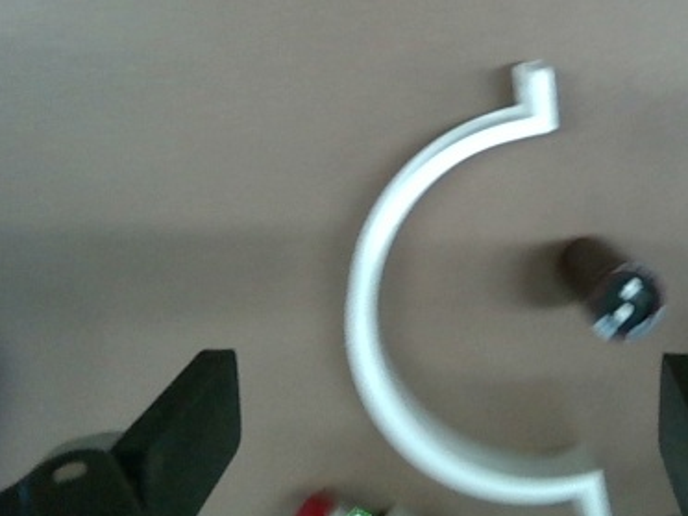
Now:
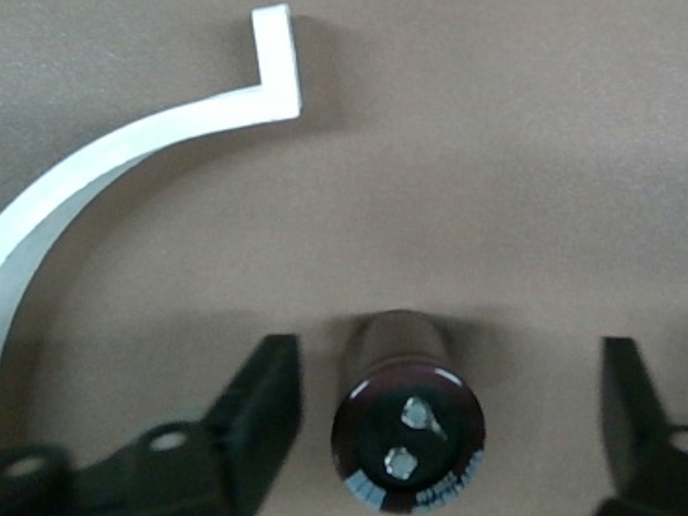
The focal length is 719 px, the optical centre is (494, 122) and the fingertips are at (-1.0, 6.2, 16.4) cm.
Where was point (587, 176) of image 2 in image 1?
out of view
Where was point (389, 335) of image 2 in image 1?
[598, 249]
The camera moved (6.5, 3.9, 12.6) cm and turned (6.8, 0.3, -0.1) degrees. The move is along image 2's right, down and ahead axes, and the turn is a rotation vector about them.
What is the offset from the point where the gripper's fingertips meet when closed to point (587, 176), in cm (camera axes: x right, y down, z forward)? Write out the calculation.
In image 1: out of view, so can't triangulate
Estimated depth ≈ 19.0 cm
Right of the camera = (x - centre x) * depth / focal length = (587 - 494) * 19.0 / 719 = 2.5 cm
Down from the camera = (y - centre y) * depth / focal length = (176 - 122) * 19.0 / 719 = 1.4 cm
From the fingertips = (right, down, depth) - fingertips = (2.5, 1.4, 19.0) - (-1.0, 6.2, 16.4) = (3.5, -4.8, 2.6) cm
Is that point where the fingertips would close? no
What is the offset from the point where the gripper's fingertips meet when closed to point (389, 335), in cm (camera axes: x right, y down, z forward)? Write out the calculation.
In image 1: (598, 249)
Lens distortion: small
Without the rotation = (598, 249) rotated by (-6.8, -0.3, 0.1) degrees = (597, 339)
Disparity in x = 597 - 389 = 208 px
Pixels from centre = 597 - 494 = 103 px
Depth = (focal length * move right - pixels from centre * move ahead) / disparity = (719 * 6.5 - 103 * 12.6) / 208 = (4673.5 - 1297.8) / 208 = 3375.7 / 208 = 16.2 cm
Right of the camera = (x - centre x) * depth / focal length = (389 - 494) * 16.2 / 719 = -2.4 cm
Down from the camera = (y - centre y) * depth / focal length = (335 - 122) * 16.2 / 719 = 4.8 cm
From the fingertips = (right, down, depth) - fingertips = (-2.4, 4.8, 16.2) - (-1.0, 6.2, 16.4) = (-1.4, -1.4, -0.2) cm
Is that point where the fingertips would close? maybe
